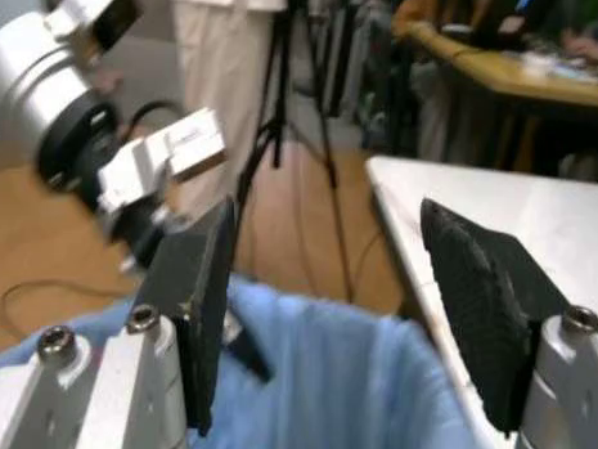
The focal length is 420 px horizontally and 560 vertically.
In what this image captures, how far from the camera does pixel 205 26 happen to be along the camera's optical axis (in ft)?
3.377

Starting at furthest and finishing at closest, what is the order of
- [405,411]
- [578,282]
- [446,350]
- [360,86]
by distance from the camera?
[360,86], [578,282], [446,350], [405,411]

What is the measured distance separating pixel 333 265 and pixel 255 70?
0.945m

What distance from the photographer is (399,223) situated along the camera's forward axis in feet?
1.659

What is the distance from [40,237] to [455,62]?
69.40 inches

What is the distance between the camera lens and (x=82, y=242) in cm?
173.6

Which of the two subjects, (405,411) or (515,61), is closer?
(405,411)

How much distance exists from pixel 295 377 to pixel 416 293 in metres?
0.187

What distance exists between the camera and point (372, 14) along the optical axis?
311.5cm

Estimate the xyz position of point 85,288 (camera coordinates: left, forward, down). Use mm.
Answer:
(803, 1537, 181)

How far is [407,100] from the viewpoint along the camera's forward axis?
7.671 ft

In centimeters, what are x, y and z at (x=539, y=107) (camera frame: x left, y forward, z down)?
(-77.8, 137.4, -28.4)

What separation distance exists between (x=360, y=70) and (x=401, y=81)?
101.4 cm

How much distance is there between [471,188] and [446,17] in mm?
1912

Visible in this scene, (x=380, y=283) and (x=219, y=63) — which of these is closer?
(x=219, y=63)

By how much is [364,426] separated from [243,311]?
0.099m

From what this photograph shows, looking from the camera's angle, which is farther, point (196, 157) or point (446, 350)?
point (446, 350)

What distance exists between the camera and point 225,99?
3.584ft

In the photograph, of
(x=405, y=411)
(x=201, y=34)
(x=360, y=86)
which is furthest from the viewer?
(x=360, y=86)

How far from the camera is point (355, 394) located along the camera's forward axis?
0.865 ft

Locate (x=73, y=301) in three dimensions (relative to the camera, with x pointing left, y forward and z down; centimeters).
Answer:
(81.8, 148.4, 21.0)

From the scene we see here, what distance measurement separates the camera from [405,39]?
2.191 metres

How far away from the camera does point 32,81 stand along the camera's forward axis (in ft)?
0.845
